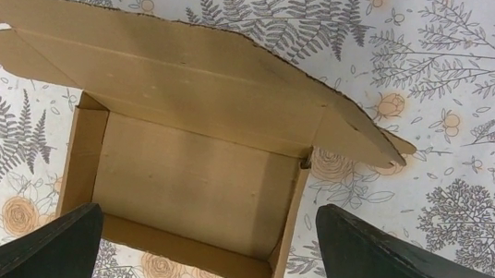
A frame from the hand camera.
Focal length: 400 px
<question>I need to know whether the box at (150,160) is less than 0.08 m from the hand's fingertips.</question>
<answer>nope</answer>
